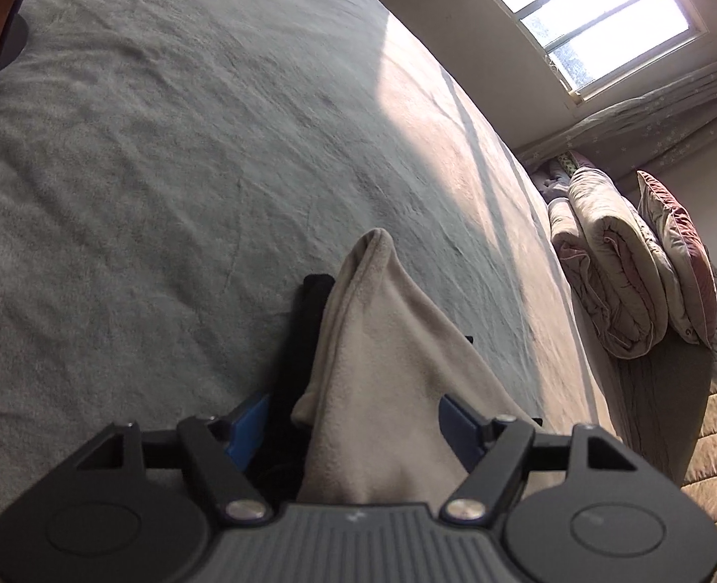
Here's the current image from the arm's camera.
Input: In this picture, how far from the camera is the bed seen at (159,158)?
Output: approximately 6.2 in
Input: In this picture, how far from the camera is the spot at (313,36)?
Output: approximately 15.4 in
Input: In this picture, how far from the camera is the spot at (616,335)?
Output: approximately 38.6 in
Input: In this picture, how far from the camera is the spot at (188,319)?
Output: approximately 5.4 in
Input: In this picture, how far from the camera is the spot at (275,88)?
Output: approximately 10.6 in
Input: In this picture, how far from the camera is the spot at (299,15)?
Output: approximately 15.8 in
